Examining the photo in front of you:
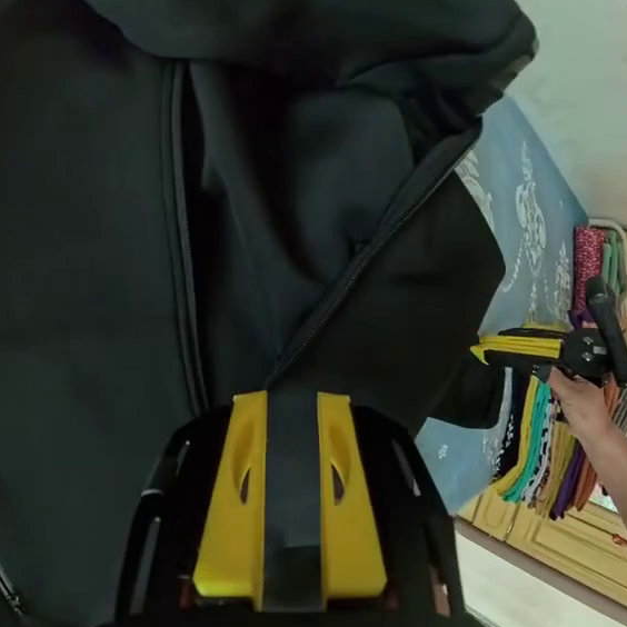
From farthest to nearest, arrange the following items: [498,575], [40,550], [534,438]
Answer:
[498,575]
[534,438]
[40,550]

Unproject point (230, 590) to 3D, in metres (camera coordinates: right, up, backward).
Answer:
(-0.017, -0.056, -0.046)

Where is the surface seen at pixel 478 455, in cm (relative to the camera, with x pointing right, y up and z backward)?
(30.0, -22.9, -47.7)

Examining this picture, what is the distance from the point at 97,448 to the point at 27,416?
0.05 m

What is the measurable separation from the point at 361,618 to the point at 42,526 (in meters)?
0.21

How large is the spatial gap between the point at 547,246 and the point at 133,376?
2.833 feet

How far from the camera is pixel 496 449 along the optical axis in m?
0.53

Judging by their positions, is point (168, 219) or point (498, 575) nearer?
point (168, 219)

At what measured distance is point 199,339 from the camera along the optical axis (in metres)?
0.19

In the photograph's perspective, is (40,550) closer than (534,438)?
Yes

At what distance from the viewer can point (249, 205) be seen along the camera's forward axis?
0.655ft

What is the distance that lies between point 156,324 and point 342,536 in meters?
0.16

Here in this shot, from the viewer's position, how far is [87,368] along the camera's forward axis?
0.495ft

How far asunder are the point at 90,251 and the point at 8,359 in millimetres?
77

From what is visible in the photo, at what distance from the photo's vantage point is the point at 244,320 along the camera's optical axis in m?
0.21

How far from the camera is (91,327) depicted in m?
0.15

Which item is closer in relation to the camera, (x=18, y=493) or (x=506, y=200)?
(x=18, y=493)

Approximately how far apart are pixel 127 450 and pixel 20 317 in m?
0.10

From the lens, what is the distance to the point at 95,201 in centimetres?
15.3

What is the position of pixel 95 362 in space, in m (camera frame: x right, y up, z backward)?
(-0.125, -0.021, -0.154)

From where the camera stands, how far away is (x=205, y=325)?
195 millimetres

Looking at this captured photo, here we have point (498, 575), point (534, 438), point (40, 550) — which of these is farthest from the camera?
point (498, 575)

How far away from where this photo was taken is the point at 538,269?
611 millimetres
